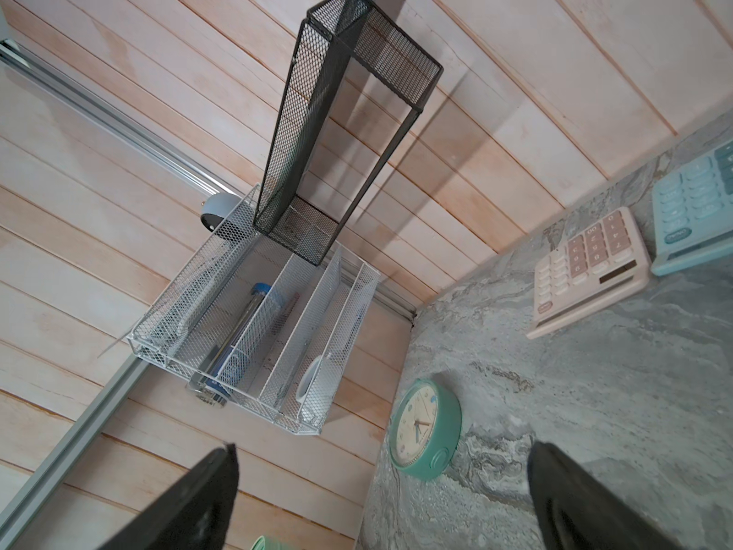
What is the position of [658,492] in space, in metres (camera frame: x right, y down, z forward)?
(0.201, 0.140, 0.198)

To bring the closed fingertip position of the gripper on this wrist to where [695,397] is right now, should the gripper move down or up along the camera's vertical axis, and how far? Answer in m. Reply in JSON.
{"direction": "down", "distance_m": 0.029}

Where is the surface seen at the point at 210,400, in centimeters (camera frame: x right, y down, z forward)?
(-24.6, 18.6, 49.7)

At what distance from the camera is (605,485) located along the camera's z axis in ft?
0.74

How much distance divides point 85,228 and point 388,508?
67.6 cm

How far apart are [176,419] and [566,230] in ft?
2.15

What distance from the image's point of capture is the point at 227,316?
22.17 inches

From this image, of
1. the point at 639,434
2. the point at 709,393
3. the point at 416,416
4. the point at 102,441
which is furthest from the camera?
the point at 102,441

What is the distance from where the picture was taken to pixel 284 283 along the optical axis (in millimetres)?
578

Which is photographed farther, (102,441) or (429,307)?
(429,307)

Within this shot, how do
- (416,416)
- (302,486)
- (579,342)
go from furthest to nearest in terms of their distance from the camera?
(302,486), (416,416), (579,342)

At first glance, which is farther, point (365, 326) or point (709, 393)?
point (365, 326)

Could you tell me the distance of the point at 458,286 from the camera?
60.3 cm

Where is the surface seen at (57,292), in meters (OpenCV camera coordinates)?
(-0.497, 0.027, 0.522)

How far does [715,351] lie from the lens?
0.21 meters

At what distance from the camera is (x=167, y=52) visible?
1.730 feet

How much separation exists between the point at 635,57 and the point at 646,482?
0.39 m

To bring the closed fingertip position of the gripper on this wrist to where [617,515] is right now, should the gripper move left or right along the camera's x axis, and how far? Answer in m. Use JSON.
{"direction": "right", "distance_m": 0.049}

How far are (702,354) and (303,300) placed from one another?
59.0cm

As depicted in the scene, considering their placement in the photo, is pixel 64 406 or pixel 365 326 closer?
pixel 64 406

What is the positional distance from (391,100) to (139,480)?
64.0 cm

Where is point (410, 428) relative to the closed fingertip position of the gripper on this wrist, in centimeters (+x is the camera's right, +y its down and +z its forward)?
(5.8, 15.3, 33.9)

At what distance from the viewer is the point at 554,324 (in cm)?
29.6

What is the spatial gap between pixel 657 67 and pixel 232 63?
0.56 m

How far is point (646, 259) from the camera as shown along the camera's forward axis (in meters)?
0.26

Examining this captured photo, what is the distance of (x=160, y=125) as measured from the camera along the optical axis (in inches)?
25.43

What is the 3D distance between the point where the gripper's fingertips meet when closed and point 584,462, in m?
0.26
